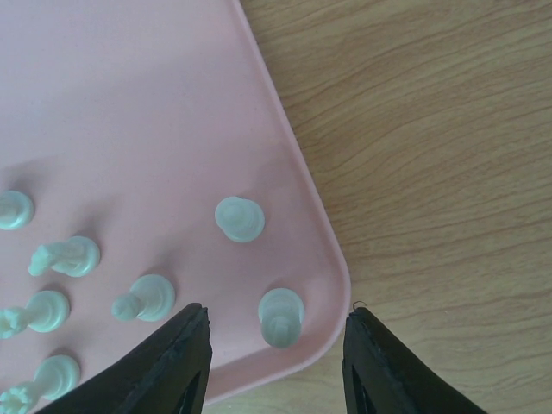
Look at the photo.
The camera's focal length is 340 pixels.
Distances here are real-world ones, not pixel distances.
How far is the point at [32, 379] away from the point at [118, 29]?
166 millimeters

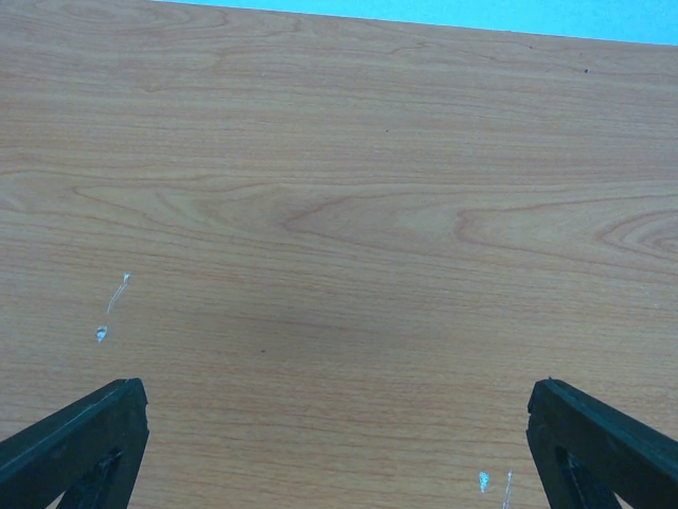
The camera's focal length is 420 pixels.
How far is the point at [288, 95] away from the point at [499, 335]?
216 millimeters

